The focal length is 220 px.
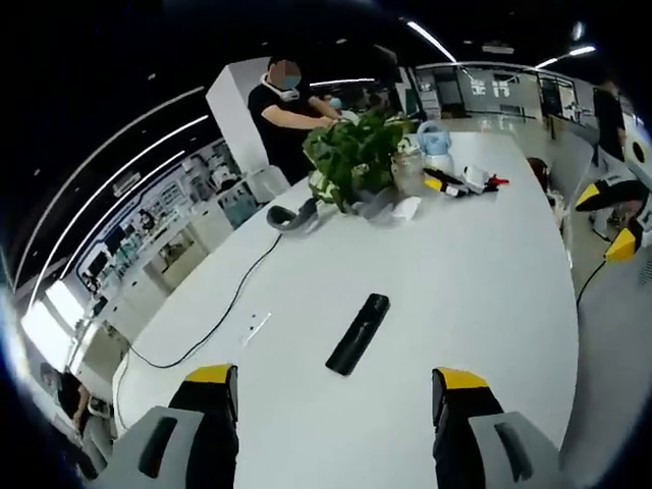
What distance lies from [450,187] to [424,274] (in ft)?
0.951

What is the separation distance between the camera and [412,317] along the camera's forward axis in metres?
0.320

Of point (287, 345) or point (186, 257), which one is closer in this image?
point (287, 345)

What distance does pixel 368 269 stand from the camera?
17.19 inches

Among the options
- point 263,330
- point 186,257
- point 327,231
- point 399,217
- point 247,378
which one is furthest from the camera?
point 186,257

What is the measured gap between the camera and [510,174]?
1.692ft

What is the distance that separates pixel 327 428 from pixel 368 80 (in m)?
5.443

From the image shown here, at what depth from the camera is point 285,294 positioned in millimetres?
468

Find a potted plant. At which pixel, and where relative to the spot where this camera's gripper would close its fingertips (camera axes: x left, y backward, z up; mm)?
(354, 153), offset (-48, -396, 334)

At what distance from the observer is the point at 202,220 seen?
80.73 inches

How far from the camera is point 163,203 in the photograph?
3.578 meters

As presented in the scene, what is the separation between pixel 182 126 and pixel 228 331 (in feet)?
15.673

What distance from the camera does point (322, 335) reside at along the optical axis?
1.164ft

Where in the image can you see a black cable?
[222, 319]

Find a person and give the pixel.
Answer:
(280,107)

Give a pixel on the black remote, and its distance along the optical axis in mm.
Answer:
[358,333], 322 mm

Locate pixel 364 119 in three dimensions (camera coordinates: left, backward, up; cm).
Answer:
(-8.0, -53.0, 41.2)

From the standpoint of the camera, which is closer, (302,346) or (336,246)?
(302,346)

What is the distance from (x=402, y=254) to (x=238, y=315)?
15.79 inches

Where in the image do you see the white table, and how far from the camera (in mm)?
(479, 265), 337 mm

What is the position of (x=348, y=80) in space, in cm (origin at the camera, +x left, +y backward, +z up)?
(-26.4, -345.9, 388.5)

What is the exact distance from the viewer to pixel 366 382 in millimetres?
266
